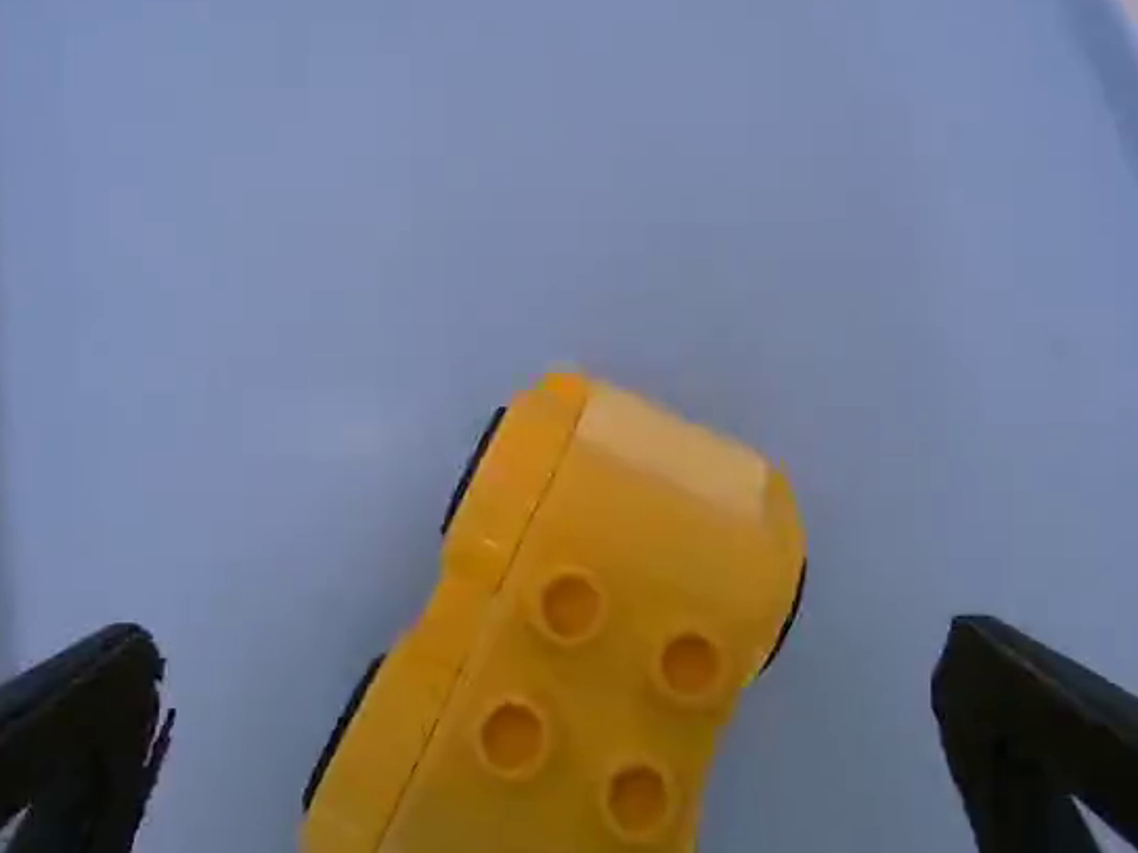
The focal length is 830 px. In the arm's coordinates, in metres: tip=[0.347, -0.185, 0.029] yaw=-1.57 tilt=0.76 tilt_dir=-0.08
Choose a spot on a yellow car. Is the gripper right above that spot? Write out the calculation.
Yellow car: at (598, 694)
Where the gripper would land: (542, 660)
Offset right in the picture ~ 0.008 m
Offset up in the picture ~ -0.005 m
Picture right, in the arm's axes = (cos(yaw), sin(yaw)) = (cos(-1.57), sin(-1.57)) = (0.001, -1.000)
Picture up, in the arm's axes = (-sin(yaw), cos(yaw)) = (1.000, 0.001)
Move = offset right * picture right + offset up * picture up = 0.008 * (0.001, -1.000) + (-0.005) * (1.000, 0.001) = (-0.005, -0.008) m
New position = tip + move = (0.347, -0.185) + (-0.005, -0.008) = (0.342, -0.193) m
Distance to move = sqrt((-0.005)**2 + (-0.008)**2) = 0.009 m
Lined up (within 0.02 m)? 0.009 < 0.02, so yes
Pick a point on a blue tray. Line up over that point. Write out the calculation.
Blue tray: at (296, 168)
Where the gripper would land: (542, 660)
Offset right in the picture ~ -0.052 m
Offset up in the picture ~ 0.102 m
Picture right, in the arm's axes = (cos(yaw), sin(yaw)) = (cos(-1.57), sin(-1.57)) = (0.001, -1.000)
Picture up, in the arm's axes = (-sin(yaw), cos(yaw)) = (1.000, 0.001)
Move = offset right * picture right + offset up * picture up = -0.052 * (0.001, -1.000) + 0.102 * (1.000, 0.001) = (0.102, 0.052) m
New position = tip + move = (0.347, -0.185) + (0.102, 0.052) = (0.449, -0.133) m
Distance to move = sqrt(0.102**2 + 0.052**2) = 0.114 m
Lined up before moving (within 0.02 m)? 0.114 >= 0.02, so no
